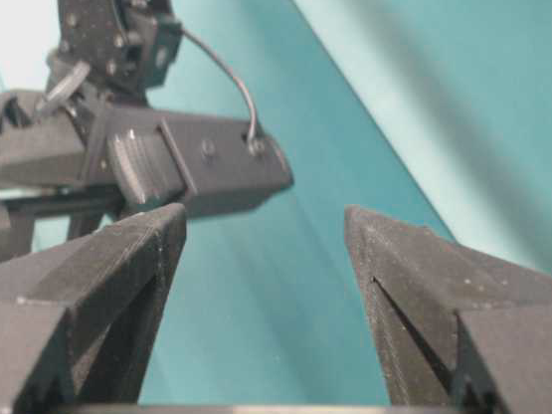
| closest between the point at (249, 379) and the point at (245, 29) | the point at (249, 379) |
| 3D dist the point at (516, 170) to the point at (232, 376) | 9.8 inches |
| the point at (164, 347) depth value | 16.1 inches |
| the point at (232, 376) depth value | 16.7 inches |
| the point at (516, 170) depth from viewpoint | 18.4 inches |
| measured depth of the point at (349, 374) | 18.2 inches |
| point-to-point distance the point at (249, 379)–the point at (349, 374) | 3.1 inches |
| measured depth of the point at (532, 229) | 17.7 inches |
